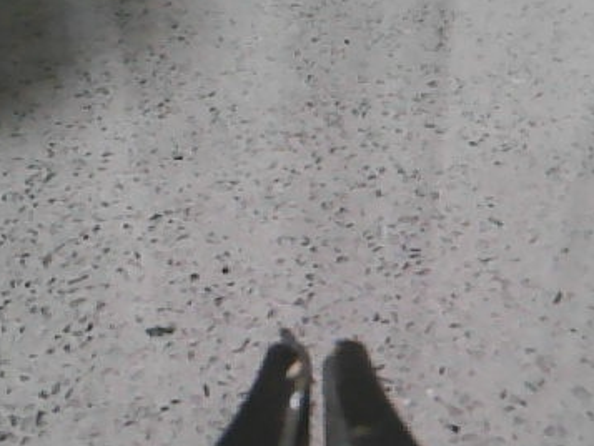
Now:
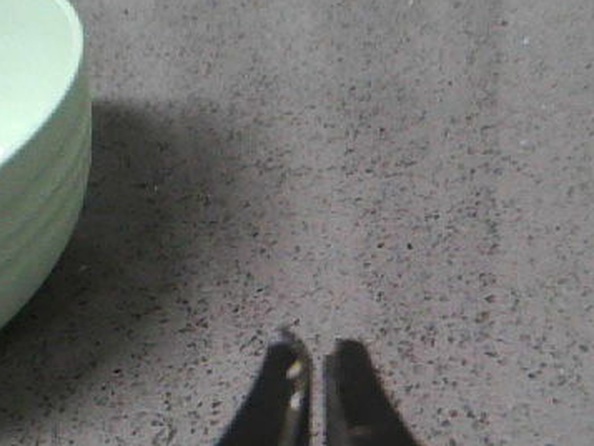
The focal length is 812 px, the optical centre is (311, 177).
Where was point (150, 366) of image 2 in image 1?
[34, 122]
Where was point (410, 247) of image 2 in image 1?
[346, 42]
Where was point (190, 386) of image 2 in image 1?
[79, 139]
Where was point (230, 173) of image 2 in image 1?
out of view
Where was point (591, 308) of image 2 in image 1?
[542, 94]
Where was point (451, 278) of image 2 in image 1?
[390, 66]
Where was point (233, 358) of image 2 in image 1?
[133, 119]
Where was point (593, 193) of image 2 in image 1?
[549, 9]
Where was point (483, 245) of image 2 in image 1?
[427, 43]
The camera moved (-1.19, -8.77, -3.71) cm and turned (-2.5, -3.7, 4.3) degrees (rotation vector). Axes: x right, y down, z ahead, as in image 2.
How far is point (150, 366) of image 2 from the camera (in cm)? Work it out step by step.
Match in image 1: (34, 122)
Lens distortion: small
With the camera's turn undone = (34, 122) rotated by (2.5, 3.7, -4.3) degrees = (86, 106)
Disparity in y = 106 - 366 = -260 px
Pixels from centre = 106 - 177 = -71 px
Depth = (focal length * move down - pixels from centre * move ahead) / disparity = (812 * (-8.77) - (-71) * (-3.71)) / (-260) = (-7121.24 - 263.41) / (-260) = -7384.65 / (-260) = 28.4 cm
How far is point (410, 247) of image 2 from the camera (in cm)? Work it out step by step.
Match in image 1: (346, 42)
Lens distortion: small
With the camera's turn undone = (346, 42) rotated by (2.5, 3.7, -4.3) degrees = (388, 0)
Disparity in y = 0 - 247 = -247 px
Pixels from centre = 0 - 177 = -177 px
Depth = (focal length * move down - pixels from centre * move ahead) / disparity = (812 * (-8.77) - (-177) * (-3.71)) / (-247) = (-7121.24 - 656.67) / (-247) = -7777.91 / (-247) = 31.5 cm
